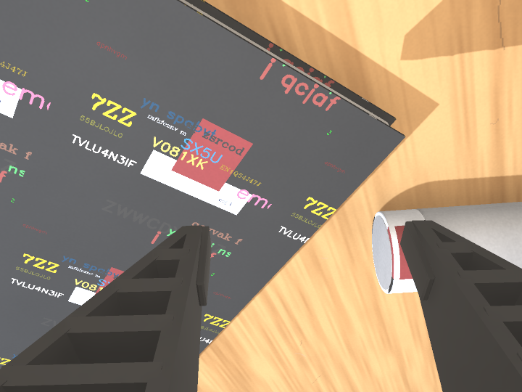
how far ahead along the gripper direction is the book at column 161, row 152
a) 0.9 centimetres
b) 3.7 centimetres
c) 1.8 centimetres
b)
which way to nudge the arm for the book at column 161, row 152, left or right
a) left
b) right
a)
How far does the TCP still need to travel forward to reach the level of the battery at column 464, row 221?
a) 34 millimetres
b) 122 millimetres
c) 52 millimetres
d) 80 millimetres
a)
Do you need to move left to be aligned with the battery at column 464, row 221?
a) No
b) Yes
a)
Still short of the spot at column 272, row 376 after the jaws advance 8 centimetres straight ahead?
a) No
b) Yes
a)
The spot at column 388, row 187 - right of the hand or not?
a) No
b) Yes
b)
